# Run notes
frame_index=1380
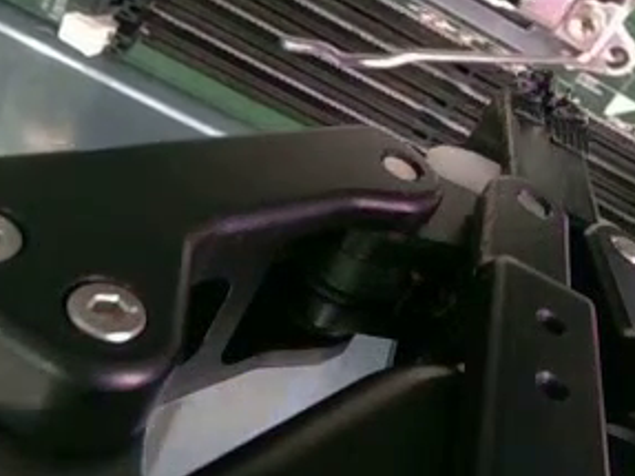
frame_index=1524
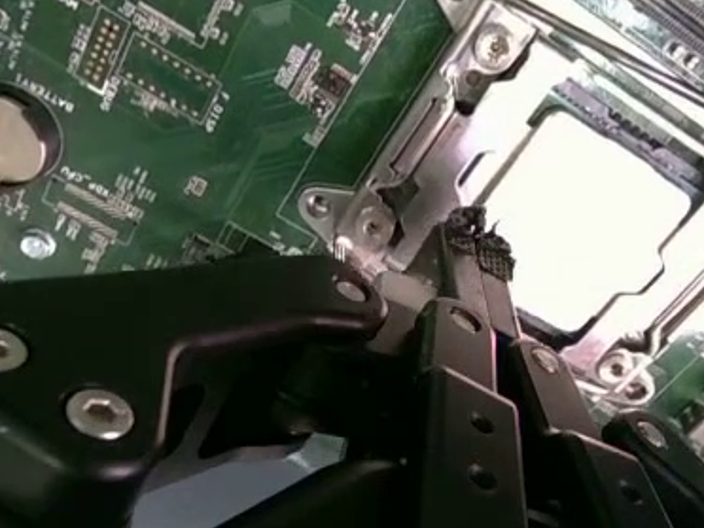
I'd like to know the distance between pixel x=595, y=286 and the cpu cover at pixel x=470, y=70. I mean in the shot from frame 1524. 5.6 cm
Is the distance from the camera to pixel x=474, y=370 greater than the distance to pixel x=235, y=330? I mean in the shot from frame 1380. no
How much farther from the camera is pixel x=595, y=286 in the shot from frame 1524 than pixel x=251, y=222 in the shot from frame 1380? 7.4 cm
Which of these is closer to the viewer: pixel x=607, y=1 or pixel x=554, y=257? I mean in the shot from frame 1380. pixel x=554, y=257
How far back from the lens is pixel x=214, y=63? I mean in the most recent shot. 16.1 cm
